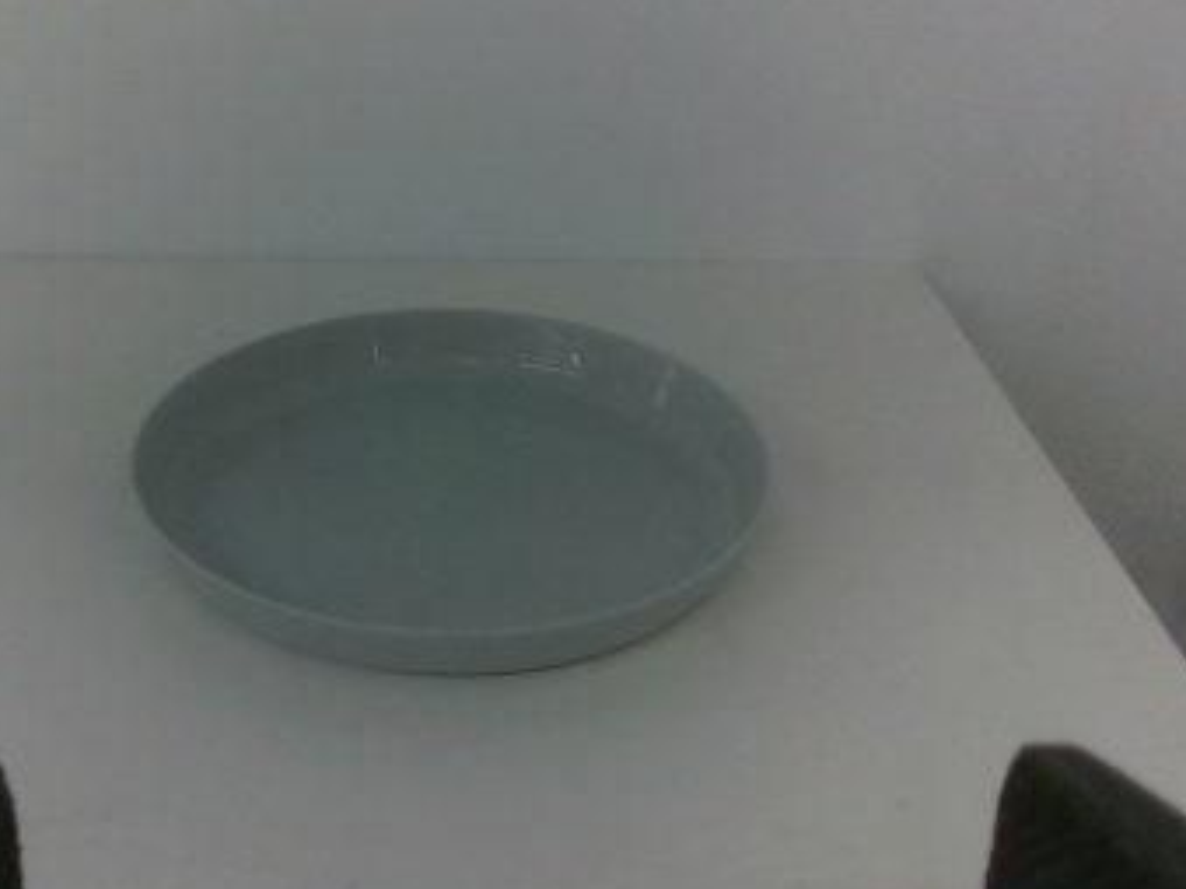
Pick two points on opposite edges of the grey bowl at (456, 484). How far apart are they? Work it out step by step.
Physical span ≈ 18.0 cm
Edge pixels: (141, 493), (760, 493)
Apparent span = 760 − 141 = 619 px
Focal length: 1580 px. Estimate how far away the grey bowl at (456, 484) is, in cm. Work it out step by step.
Depth = focal length × physical span / apparent span = 1580 × 18.0 / 619 = 45.9 cm
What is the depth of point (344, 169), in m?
0.633
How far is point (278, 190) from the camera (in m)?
0.637
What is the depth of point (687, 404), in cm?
50.6
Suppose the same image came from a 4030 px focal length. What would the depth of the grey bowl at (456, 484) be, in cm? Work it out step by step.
Depth = focal length × physical span / apparent span = 4030 × 18.0 / 619 = 117.2 cm
